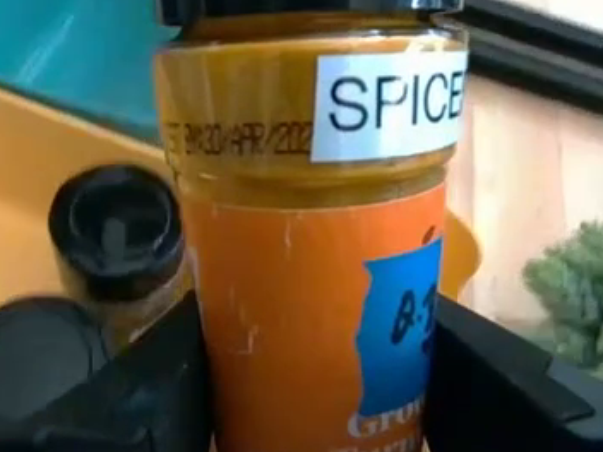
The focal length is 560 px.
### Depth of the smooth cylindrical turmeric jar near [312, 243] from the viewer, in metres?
0.071

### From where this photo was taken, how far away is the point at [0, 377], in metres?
0.150

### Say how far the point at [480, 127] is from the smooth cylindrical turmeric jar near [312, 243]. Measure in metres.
0.354

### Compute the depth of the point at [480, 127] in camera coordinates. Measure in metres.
0.397

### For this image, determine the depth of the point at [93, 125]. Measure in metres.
0.237

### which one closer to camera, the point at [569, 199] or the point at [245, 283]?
point at [245, 283]

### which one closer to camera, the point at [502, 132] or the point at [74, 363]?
point at [74, 363]

